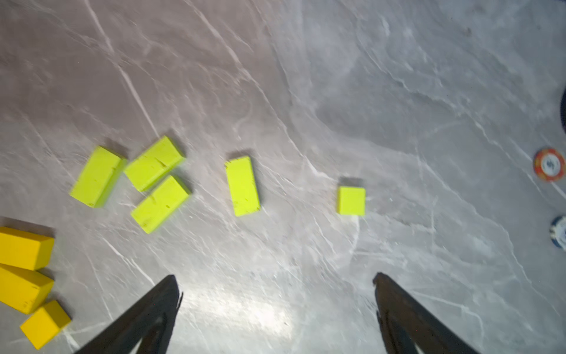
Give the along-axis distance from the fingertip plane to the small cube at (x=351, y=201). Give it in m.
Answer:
0.133 m more.
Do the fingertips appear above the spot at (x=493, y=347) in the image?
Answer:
Yes.
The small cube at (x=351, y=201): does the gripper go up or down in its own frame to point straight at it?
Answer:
You'd move down.
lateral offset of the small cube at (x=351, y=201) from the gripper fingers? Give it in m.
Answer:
Roughly 0.085 m right.
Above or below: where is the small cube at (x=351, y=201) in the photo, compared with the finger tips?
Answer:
In the photo, the small cube at (x=351, y=201) is above the finger tips.
